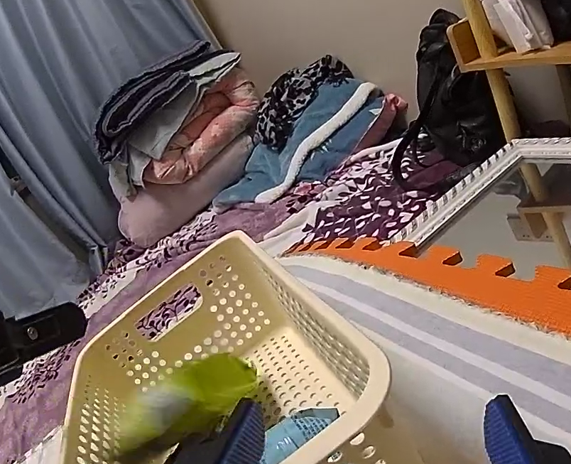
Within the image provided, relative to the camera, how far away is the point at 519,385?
217mm

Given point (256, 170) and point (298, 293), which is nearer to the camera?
point (298, 293)

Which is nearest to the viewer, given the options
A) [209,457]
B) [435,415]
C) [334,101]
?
[209,457]

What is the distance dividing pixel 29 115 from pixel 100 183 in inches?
16.74

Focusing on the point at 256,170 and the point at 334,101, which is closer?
the point at 334,101

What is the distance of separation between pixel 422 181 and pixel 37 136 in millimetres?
1431

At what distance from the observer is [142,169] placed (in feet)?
4.457

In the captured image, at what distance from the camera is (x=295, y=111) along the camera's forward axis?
129.0cm

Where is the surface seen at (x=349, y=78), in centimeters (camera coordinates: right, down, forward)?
(17.8, -47.5, 128.1)

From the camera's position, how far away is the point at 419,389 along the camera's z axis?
0.262 meters

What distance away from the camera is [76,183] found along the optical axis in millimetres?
1592

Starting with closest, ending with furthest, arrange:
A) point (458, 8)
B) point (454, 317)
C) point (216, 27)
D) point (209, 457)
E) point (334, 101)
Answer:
point (209, 457) → point (454, 317) → point (458, 8) → point (334, 101) → point (216, 27)

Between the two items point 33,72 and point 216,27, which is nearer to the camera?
point 33,72

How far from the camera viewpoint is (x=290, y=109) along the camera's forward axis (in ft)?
4.234

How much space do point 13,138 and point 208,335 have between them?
4.766ft

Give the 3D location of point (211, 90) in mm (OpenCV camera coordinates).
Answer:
(-263, -481, 1429)

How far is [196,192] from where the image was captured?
1.458 metres

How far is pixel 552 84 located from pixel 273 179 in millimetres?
827

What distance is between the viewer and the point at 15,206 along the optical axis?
1391 millimetres

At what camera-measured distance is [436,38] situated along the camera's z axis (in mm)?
781

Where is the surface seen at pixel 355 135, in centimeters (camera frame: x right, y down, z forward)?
(18.7, -27.2, 119.4)

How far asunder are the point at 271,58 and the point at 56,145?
2.927 feet

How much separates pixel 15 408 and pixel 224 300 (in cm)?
100.2
